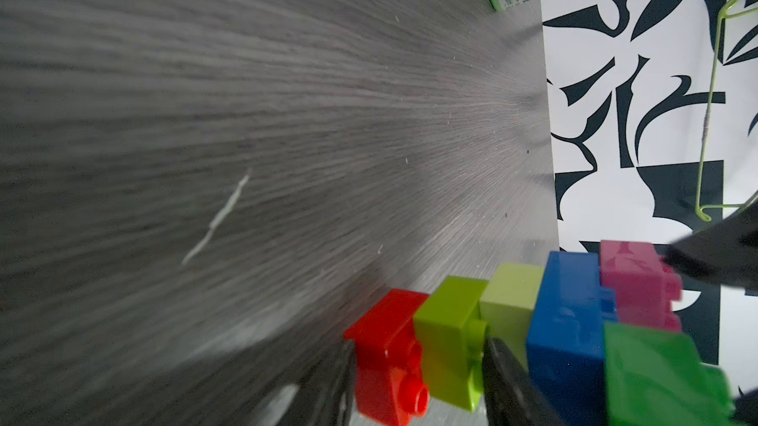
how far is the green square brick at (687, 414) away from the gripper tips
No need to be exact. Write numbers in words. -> Three inches.
